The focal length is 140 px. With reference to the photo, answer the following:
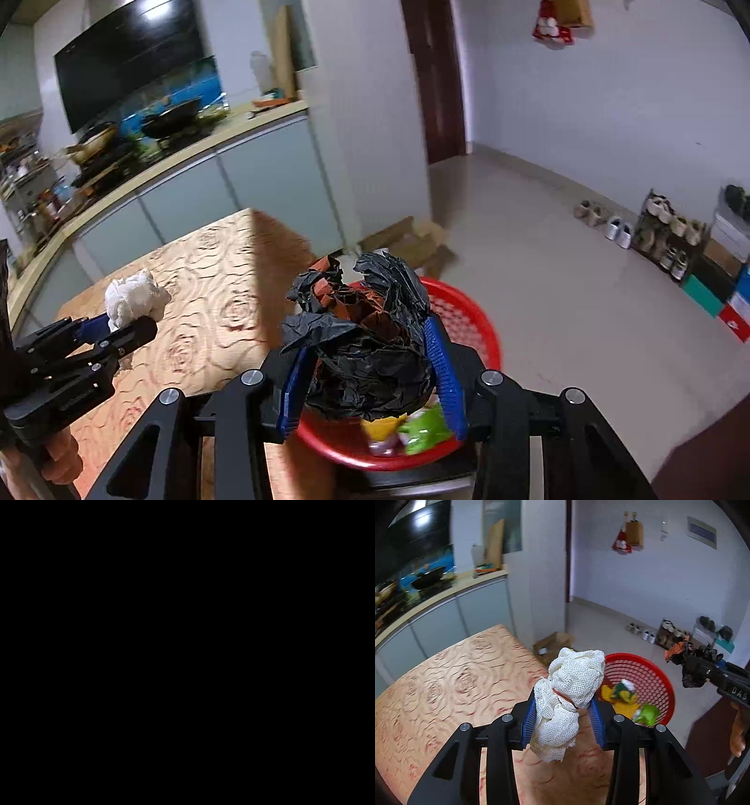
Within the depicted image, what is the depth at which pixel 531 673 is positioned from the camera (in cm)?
28.2

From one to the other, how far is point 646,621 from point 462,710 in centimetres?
203.9

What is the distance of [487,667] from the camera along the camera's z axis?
11.43 inches

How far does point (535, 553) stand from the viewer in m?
0.66

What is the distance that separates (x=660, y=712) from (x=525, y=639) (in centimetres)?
104.9

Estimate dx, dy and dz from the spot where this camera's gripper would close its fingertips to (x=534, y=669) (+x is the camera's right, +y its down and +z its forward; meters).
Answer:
(-0.057, -0.007, 0.161)

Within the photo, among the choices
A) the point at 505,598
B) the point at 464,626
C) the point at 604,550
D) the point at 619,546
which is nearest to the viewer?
the point at 464,626

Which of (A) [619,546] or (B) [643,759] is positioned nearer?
(B) [643,759]

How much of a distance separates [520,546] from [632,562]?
4.718ft

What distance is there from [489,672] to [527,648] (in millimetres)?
895

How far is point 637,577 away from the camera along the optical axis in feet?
4.72

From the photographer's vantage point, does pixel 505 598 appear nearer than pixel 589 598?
Yes

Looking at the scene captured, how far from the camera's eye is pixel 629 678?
366 mm

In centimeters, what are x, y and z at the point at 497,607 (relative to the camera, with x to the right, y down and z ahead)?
(-47.5, -35.1, 93.5)

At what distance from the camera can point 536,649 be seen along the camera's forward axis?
1.07 meters

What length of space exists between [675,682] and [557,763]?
141.0cm

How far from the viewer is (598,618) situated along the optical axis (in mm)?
1888

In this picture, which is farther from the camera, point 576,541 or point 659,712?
point 576,541

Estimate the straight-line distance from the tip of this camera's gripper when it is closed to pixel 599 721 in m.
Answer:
0.06

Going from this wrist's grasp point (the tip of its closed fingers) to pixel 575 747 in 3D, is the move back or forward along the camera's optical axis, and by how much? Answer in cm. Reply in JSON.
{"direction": "forward", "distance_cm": 4.7}

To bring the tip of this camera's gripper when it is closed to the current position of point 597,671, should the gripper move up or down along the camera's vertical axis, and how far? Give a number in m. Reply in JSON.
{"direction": "up", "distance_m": 0.024}

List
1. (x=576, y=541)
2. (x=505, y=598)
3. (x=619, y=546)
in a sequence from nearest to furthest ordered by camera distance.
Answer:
1. (x=505, y=598)
2. (x=619, y=546)
3. (x=576, y=541)

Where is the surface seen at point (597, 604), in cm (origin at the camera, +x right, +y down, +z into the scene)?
(54.3, -79.2, 208.9)

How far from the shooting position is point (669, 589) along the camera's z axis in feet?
3.96

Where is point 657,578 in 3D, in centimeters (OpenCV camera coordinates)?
(113.1, -90.9, 125.1)

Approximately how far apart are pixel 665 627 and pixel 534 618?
1.42m

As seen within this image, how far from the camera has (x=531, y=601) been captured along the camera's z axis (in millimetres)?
838
